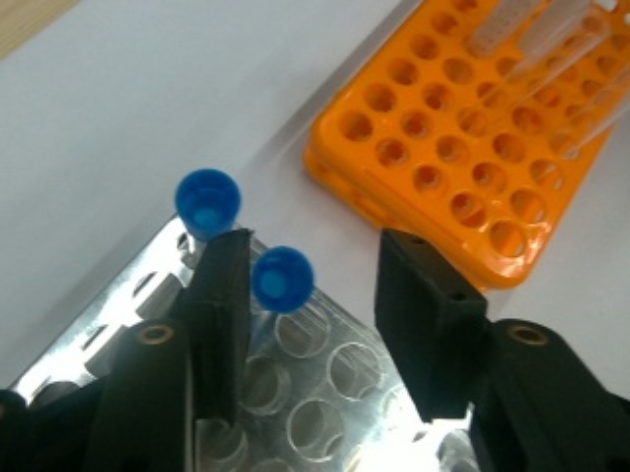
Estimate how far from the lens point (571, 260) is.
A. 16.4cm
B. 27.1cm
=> B. 27.1cm
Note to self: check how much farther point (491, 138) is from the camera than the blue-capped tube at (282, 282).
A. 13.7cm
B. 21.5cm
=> A. 13.7cm
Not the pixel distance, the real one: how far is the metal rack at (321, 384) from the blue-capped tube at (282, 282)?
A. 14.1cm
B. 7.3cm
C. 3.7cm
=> B. 7.3cm
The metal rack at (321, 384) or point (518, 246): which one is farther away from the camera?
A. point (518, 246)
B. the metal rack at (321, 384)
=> A. point (518, 246)
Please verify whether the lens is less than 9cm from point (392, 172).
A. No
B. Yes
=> A. No
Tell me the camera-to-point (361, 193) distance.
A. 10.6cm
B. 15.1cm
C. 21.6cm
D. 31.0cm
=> C. 21.6cm
